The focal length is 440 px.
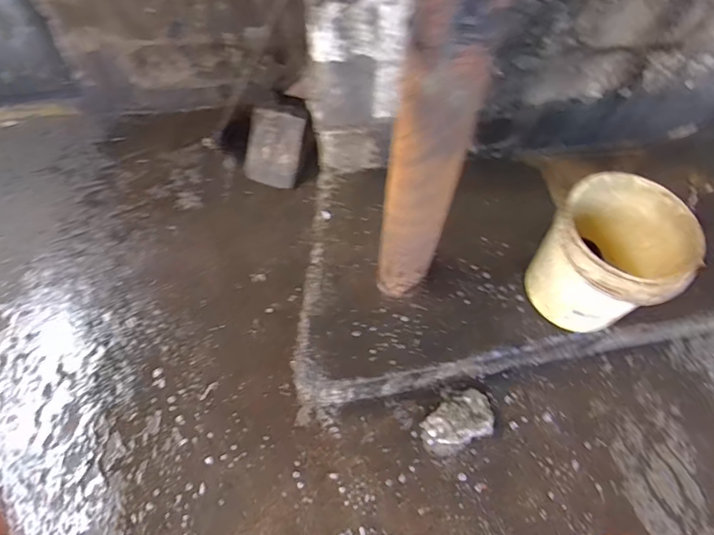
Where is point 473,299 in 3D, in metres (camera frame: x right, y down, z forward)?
(0.359, 0.099, 1.348)

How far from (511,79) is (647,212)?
1.868 ft

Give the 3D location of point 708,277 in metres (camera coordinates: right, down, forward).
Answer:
(1.150, 0.032, 1.421)

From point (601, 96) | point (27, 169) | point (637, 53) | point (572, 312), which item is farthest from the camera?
point (27, 169)

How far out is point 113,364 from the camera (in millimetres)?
1407

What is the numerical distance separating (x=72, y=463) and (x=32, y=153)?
121.4 cm

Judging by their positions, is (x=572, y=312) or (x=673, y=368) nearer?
(x=572, y=312)

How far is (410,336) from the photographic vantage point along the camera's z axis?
1.283m

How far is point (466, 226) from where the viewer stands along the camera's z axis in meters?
1.489

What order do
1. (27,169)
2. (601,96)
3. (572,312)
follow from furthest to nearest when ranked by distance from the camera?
1. (27,169)
2. (601,96)
3. (572,312)

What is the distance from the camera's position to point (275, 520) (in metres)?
1.222

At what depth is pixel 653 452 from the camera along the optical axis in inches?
52.63

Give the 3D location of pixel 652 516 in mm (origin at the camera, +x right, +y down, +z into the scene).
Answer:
(846, 714, 1247)

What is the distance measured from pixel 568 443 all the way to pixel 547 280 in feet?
1.735

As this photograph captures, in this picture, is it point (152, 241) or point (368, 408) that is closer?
point (368, 408)

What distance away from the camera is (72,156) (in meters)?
1.809

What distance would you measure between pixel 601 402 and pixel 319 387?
0.916 m

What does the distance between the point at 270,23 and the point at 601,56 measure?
1134 millimetres

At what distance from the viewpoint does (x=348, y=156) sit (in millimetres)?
1548

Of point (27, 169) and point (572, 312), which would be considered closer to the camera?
point (572, 312)

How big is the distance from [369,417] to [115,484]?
73.5 cm

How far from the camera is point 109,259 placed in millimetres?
1584

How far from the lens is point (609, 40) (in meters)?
1.293
